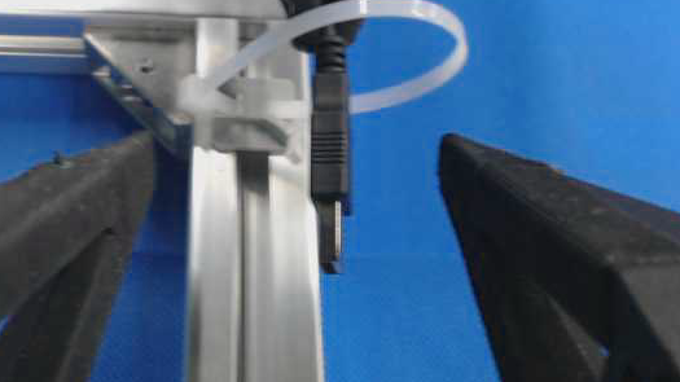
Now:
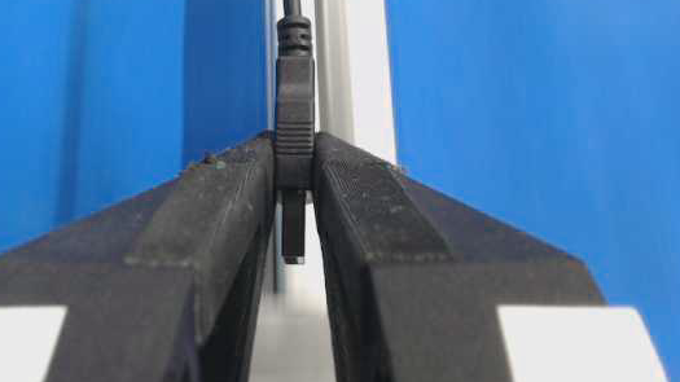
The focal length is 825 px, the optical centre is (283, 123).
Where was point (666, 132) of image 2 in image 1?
out of view
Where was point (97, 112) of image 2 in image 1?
out of view
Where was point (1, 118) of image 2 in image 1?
out of view
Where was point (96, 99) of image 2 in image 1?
out of view
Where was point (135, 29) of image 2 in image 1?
out of view
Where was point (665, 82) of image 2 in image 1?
out of view
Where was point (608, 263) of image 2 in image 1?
out of view
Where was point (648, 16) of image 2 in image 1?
out of view
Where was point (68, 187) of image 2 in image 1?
out of view
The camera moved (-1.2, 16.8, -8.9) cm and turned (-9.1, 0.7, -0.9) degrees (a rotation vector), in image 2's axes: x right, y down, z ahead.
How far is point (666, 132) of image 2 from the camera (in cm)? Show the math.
Match in image 1: out of view, so can't triangulate
Depth by eye ≈ 23.6 cm
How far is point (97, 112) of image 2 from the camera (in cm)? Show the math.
Match in image 1: out of view, so can't triangulate
Depth by eye ≈ 21.8 cm
